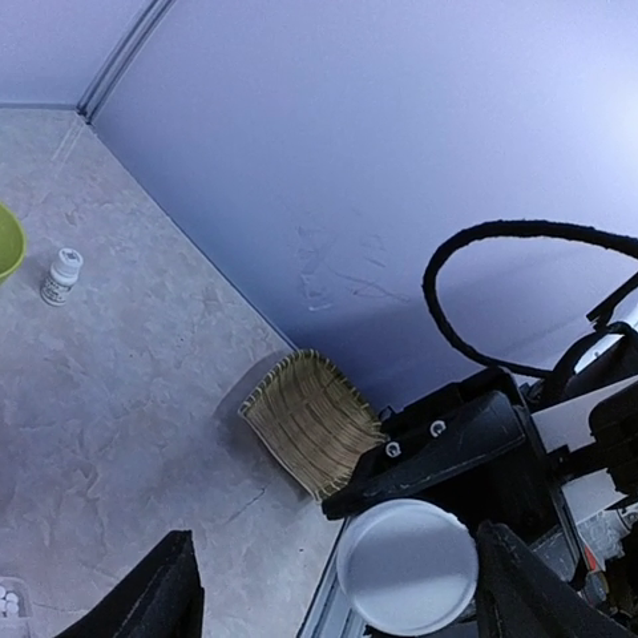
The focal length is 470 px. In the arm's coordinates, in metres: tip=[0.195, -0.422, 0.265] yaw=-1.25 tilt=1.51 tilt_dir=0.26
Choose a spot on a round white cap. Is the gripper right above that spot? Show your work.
Round white cap: pixel (407, 565)
Going straight down, the gripper lands at: (336, 552)
Gap right in the picture ≈ 0.007 m
Gap up in the picture ≈ -0.007 m
Picture right, in the arm's axes = (cos(yaw), sin(yaw)) = (cos(-1.25), sin(-1.25)) = (0.315, -0.949)
Picture up, in the arm's axes = (-sin(yaw), cos(yaw)) = (0.949, 0.315)
Move = gap right × picture right + gap up × picture up = 0.007 × (0.315, -0.949) + (-0.007) × (0.949, 0.315) = (-0.004, -0.009) m
Goal = tip + move = (0.195, -0.422) + (-0.004, -0.009) = (0.191, -0.431) m
Length of the move = √((-0.004)² + (-0.009)²) = 0.010 m
Lined up (within 0.02 m)? 0.010 < 0.02, so yes
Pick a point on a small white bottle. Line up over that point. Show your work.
Small white bottle: pixel (61, 278)
Going straight down, the gripper lands at: (336, 552)
Gap right in the picture ≈ -0.134 m
Gap up in the picture ≈ 0.291 m
Picture right, in the arm's axes = (cos(yaw), sin(yaw)) = (cos(-1.25), sin(-1.25)) = (0.315, -0.949)
Picture up, in the arm's axes = (-sin(yaw), cos(yaw)) = (0.949, 0.315)
Move = gap right × picture right + gap up × picture up = -0.134 × (0.315, -0.949) + 0.291 × (0.949, 0.315) = (0.234, 0.219) m
Goal = tip + move = (0.195, -0.422) + (0.234, 0.219) = (0.429, -0.203) m
Length of the move = √(0.234² + 0.219²) = 0.320 m
Lined up before the move (within 0.02 m)? 0.320 ≥ 0.02, so no
